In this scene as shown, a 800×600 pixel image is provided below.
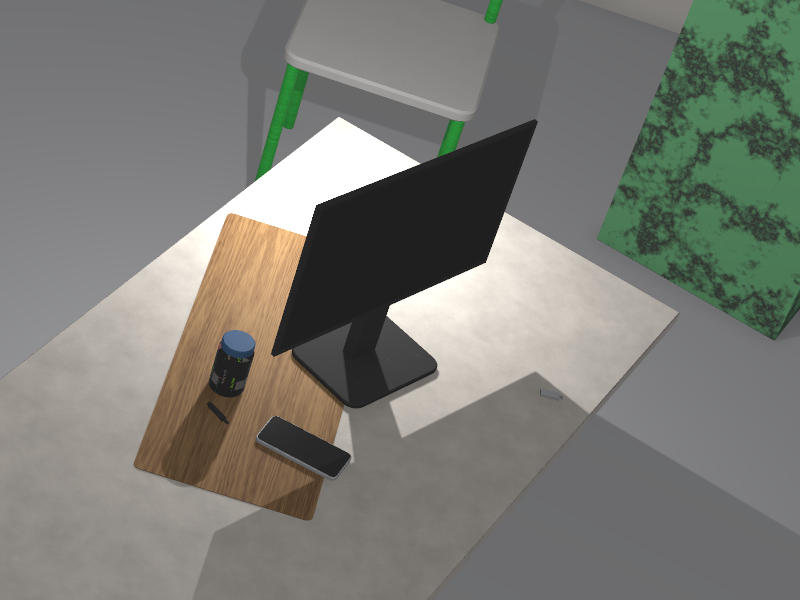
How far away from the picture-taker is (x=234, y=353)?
3770 mm

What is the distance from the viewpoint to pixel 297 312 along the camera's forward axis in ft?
12.17

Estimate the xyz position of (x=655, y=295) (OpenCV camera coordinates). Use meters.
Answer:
(0.604, -0.011, 5.525)

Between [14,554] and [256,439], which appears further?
[256,439]

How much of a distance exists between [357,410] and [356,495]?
7.88 inches

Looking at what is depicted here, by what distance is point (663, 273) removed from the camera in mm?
5577

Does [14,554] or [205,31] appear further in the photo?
[205,31]

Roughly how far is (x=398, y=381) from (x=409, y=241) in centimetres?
27.0

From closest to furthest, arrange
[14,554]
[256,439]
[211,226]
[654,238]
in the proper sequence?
[14,554], [256,439], [211,226], [654,238]

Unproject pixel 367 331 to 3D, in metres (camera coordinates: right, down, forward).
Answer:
(-0.055, 0.053, 3.947)

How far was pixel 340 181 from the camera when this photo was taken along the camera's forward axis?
436.2 cm

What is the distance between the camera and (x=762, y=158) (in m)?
5.29

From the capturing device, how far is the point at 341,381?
154.47 inches

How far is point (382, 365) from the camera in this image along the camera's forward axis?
3.98 meters

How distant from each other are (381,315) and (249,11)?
220.8cm

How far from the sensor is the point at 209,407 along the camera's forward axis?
12.465 ft

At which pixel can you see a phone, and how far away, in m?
(303, 448), 3.780 m

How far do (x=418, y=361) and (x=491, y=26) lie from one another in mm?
1541
